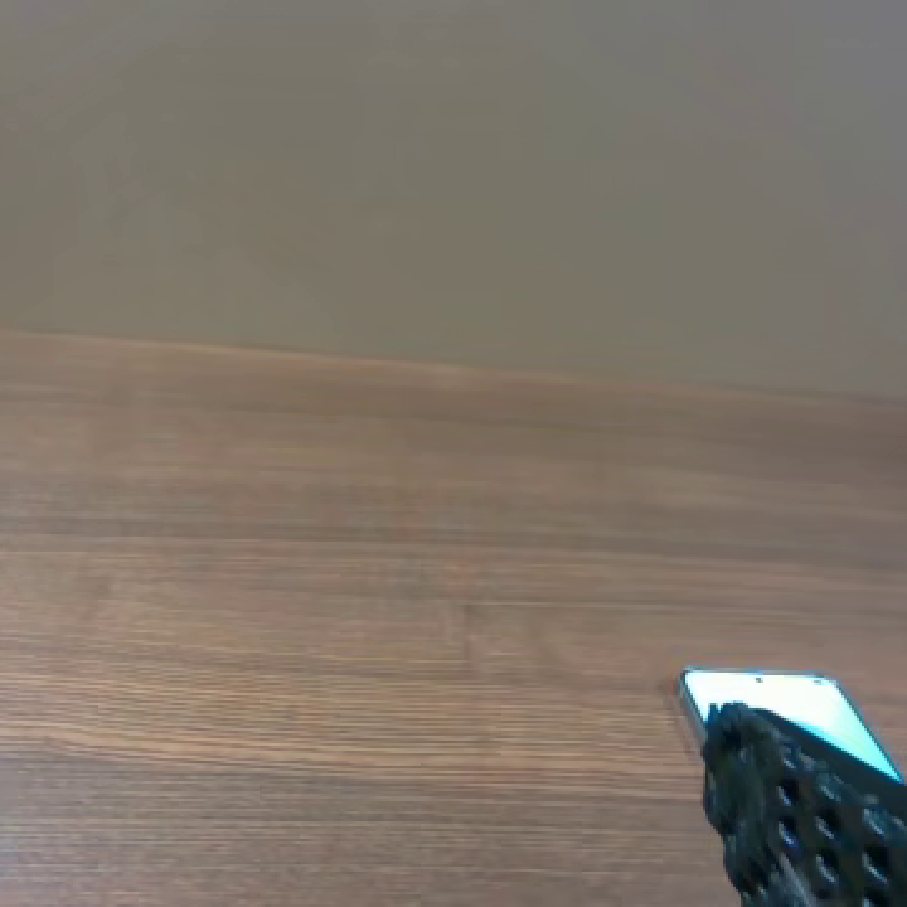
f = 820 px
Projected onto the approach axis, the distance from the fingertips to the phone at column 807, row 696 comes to 192 mm.
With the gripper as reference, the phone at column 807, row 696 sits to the right.
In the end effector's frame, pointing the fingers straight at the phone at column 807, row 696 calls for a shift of 197 mm to the right and 170 mm down.
